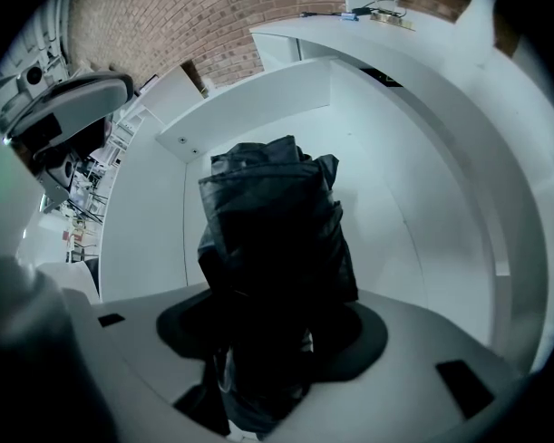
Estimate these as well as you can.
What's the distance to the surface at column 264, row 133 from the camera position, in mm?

199

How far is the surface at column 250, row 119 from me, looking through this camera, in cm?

18.6

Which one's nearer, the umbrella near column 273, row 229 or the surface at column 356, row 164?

umbrella near column 273, row 229

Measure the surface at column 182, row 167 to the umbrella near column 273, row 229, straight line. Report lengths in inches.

10.0

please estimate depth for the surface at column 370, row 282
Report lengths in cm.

12.0

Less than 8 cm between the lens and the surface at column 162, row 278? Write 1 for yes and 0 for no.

0

